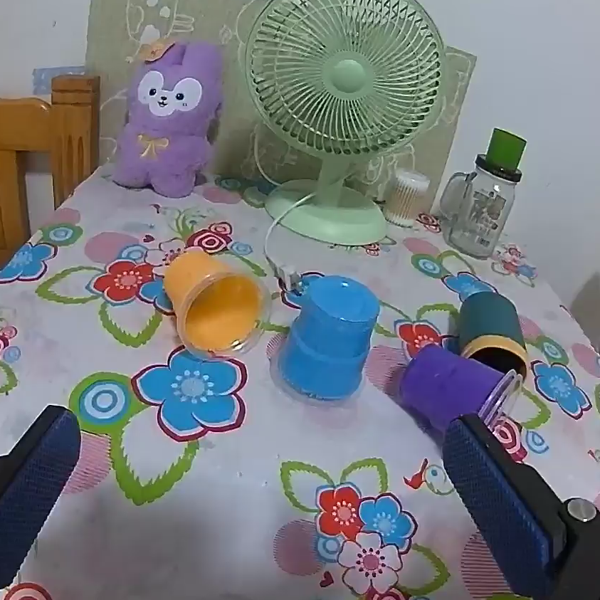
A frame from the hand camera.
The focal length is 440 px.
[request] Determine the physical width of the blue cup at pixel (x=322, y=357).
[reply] 58 millimetres
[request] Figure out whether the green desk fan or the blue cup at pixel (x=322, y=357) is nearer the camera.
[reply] The blue cup
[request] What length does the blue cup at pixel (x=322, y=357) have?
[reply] 91 millimetres
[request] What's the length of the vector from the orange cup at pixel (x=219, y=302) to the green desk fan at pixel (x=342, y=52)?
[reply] 273 millimetres
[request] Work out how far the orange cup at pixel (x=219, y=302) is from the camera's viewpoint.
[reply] 381 millimetres
